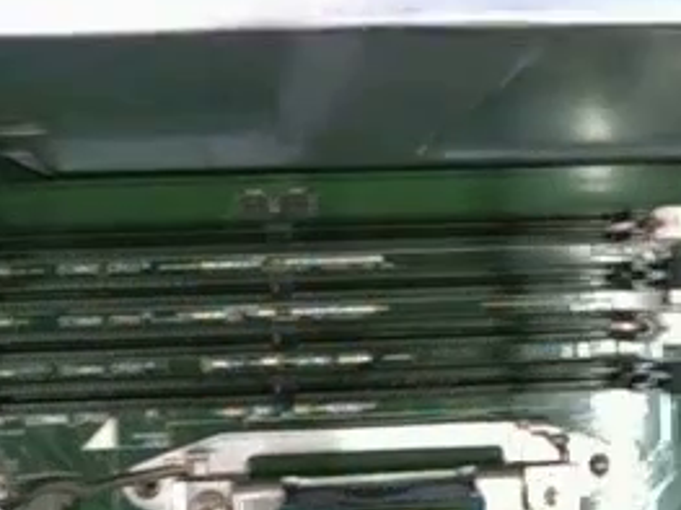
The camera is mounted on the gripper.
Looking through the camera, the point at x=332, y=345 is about twenty-one centimetres away.
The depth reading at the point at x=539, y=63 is thirteen centimetres.
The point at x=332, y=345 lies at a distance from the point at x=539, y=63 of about ten centimetres.
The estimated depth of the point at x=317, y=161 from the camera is twenty centimetres.
